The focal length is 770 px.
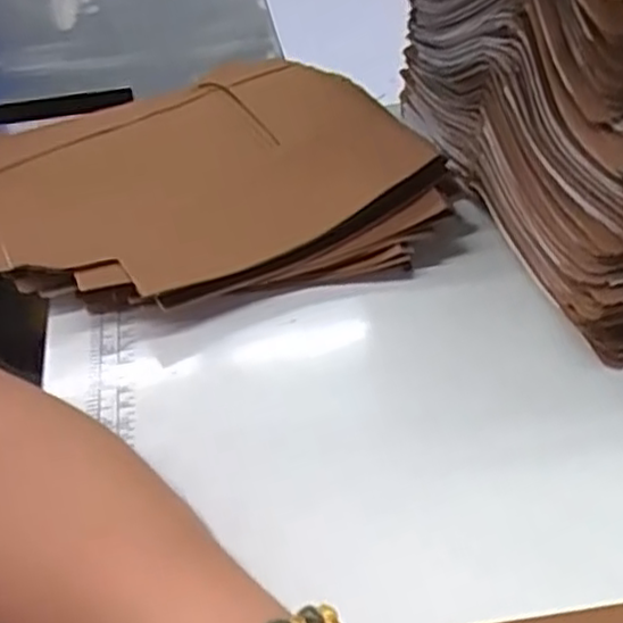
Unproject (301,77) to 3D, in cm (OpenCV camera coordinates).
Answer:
(-0.7, -16.2, 53.7)

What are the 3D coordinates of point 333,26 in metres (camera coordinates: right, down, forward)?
(0.027, -0.347, 0.943)

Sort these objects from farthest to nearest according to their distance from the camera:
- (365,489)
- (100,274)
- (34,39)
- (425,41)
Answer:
1. (34,39)
2. (425,41)
3. (100,274)
4. (365,489)

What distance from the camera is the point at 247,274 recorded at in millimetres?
424

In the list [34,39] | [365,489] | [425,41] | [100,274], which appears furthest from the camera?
[34,39]

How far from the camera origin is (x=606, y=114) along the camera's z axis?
1.130 feet

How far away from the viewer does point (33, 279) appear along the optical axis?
0.423 meters

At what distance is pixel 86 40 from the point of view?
0.739 meters

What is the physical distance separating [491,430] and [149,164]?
0.286m

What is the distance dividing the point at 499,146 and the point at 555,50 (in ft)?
0.267

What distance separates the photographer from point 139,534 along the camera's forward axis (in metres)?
0.260

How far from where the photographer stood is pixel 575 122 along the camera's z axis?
363 mm

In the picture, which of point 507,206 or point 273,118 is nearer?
point 507,206

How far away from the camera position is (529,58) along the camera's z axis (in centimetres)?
39.2

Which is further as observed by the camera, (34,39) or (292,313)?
(34,39)

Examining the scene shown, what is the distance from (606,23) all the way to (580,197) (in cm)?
8.7

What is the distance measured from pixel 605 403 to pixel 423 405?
8.6cm

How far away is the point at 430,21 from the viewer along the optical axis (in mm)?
468

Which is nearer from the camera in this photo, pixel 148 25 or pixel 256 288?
pixel 256 288

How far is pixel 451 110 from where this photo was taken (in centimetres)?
47.7

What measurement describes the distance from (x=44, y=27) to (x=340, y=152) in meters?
0.404

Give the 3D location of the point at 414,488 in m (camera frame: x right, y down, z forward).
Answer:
(0.048, 0.082, 0.358)

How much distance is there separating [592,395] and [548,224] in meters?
0.090
